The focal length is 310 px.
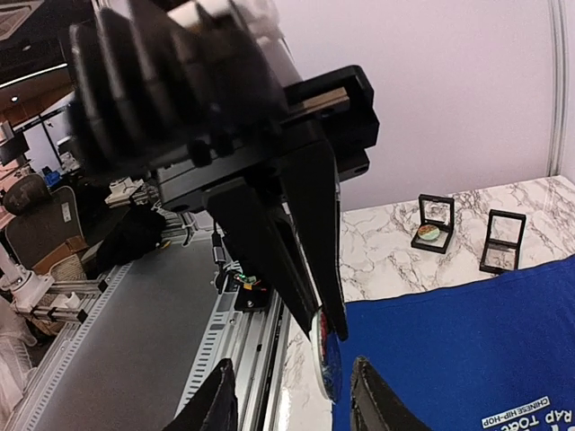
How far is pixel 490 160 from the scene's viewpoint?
0.634 metres

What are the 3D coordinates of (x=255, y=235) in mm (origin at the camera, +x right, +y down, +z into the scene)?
(-12, 8, 115)

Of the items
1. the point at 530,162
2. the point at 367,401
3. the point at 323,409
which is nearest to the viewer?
the point at 367,401

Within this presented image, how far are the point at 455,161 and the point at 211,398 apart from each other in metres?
0.740

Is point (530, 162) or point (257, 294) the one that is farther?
point (530, 162)

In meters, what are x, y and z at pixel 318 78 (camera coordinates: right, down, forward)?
(0.011, -0.052, 0.110)

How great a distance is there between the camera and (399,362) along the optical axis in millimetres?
361

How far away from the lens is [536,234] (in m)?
0.457

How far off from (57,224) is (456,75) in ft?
5.541

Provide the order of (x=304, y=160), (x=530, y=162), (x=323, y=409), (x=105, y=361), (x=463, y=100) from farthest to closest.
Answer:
1. (x=530, y=162)
2. (x=463, y=100)
3. (x=105, y=361)
4. (x=323, y=409)
5. (x=304, y=160)

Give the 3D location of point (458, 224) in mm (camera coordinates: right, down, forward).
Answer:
(343, 22, 555)

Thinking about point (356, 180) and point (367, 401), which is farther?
point (356, 180)

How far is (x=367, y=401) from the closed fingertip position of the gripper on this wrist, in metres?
0.034

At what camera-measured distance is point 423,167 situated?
67.4 cm

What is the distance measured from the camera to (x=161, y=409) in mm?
390

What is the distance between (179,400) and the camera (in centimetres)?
40.2

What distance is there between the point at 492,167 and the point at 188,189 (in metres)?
0.768

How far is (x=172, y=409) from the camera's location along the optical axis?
390 mm

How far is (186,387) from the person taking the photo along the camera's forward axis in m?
0.423

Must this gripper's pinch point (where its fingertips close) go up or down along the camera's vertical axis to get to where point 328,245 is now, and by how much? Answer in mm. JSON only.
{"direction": "up", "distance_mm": 41}

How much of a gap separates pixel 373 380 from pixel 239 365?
1.407ft

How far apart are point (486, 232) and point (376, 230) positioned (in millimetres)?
229

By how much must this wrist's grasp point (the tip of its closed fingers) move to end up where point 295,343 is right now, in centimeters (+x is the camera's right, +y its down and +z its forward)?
(0.9, 14.4, 34.6)

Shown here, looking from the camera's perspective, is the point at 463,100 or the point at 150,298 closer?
the point at 463,100

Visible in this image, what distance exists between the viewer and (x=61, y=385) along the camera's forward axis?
45.0 centimetres

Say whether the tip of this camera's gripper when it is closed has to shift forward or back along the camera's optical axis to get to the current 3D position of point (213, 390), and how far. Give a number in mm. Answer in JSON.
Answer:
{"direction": "back", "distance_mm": 21}

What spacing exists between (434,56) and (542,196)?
402mm
